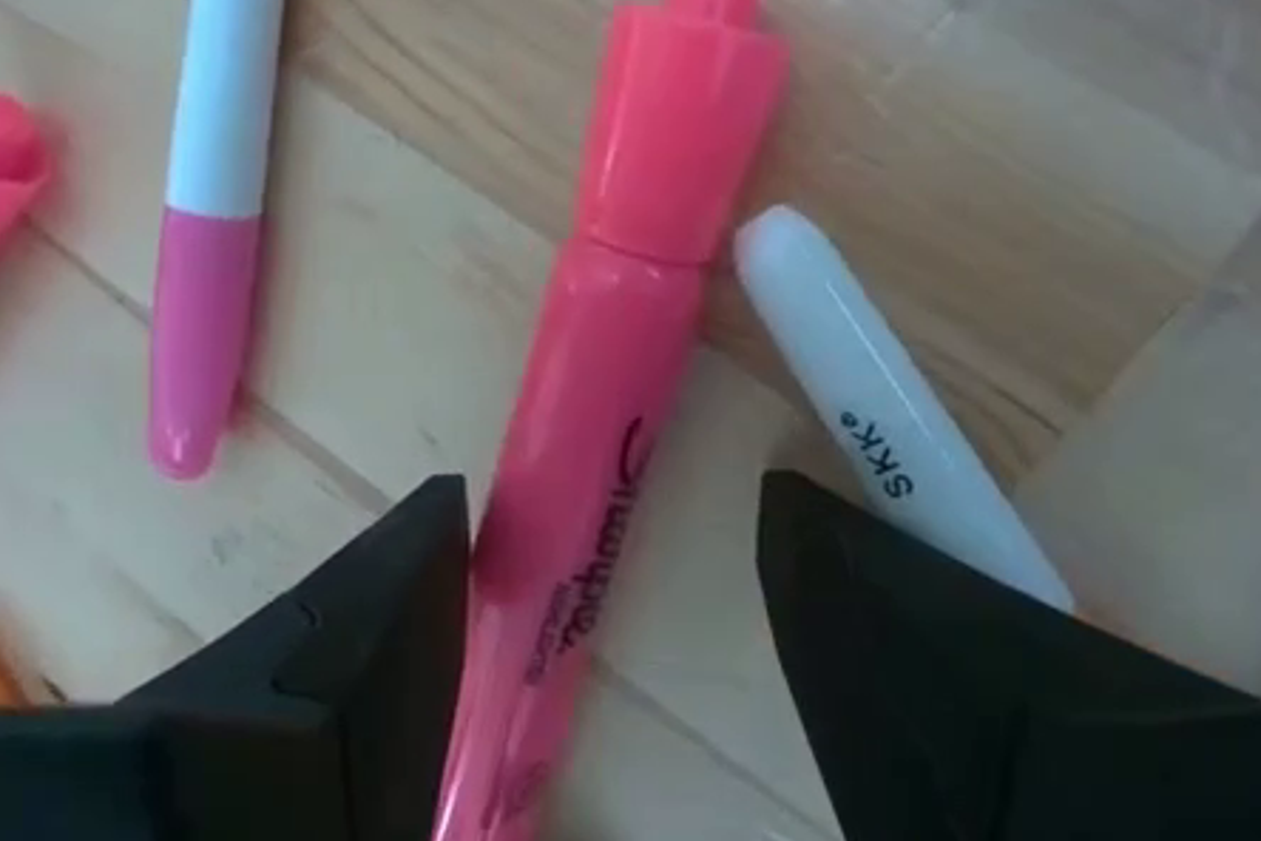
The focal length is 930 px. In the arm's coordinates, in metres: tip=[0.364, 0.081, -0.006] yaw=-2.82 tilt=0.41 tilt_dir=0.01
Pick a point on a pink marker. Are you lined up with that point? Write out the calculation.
Pink marker: pixel (614, 370)
Where the gripper would land: (614, 504)
Offset right in the image ~ 0.002 m
Offset up in the image ~ 0.019 m
Image right, in the arm's axes = (cos(yaw), sin(yaw)) = (cos(-2.82), sin(-2.82)) = (-0.949, -0.316)
Image up, in the arm's axes = (-sin(yaw), cos(yaw)) = (0.316, -0.949)
Move = offset right * image right + offset up * image up = 0.002 * (-0.949, -0.316) + 0.019 * (0.316, -0.949) = (0.004, -0.019) m
New position = tip + move = (0.364, 0.081) + (0.004, -0.019) = (0.368, 0.062) m
Length of the move = sqrt(0.004**2 + (-0.019)**2) = 0.019 m
Lined up (within 0.02 m)? 0.019 < 0.02, so yes
